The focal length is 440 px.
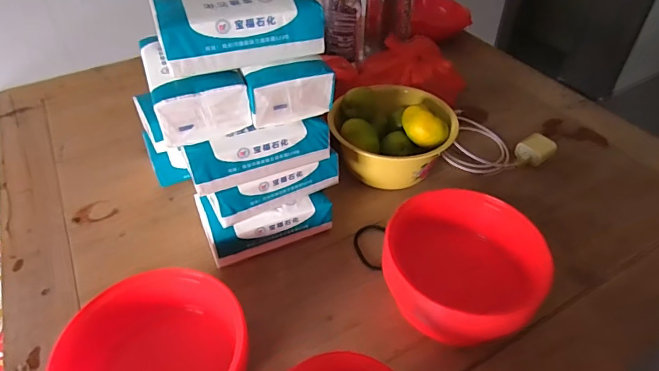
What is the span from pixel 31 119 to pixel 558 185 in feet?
2.963

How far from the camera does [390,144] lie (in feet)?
2.116

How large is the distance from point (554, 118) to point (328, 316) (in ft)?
1.821

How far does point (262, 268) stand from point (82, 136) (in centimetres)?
44.3

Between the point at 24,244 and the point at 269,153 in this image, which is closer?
the point at 269,153

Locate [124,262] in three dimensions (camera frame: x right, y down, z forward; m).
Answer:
(-0.267, 0.100, 0.570)

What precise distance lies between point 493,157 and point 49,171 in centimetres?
70.7

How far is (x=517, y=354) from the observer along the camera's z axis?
46.8 centimetres

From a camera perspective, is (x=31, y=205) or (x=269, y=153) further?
(x=31, y=205)

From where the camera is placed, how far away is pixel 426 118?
2.014 feet

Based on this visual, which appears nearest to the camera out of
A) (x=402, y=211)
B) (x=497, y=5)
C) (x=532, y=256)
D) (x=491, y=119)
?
(x=532, y=256)

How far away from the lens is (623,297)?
533 millimetres

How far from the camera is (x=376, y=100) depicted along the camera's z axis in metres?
0.682

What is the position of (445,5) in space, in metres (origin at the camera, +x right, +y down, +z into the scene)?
(0.263, -0.409, 0.999)

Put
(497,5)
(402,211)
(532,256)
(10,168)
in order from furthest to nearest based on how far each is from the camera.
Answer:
(497,5) > (10,168) > (402,211) > (532,256)

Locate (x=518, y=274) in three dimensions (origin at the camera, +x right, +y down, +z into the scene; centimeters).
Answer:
(20.0, 9.4, 46.4)

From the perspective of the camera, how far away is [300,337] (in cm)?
49.1

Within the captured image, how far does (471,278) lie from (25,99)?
0.877 metres

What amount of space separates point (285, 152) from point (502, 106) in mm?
516

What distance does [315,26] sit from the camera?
0.441 meters

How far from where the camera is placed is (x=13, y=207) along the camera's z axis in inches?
25.19

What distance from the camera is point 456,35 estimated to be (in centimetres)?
100.7

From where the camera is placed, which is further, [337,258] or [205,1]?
[337,258]
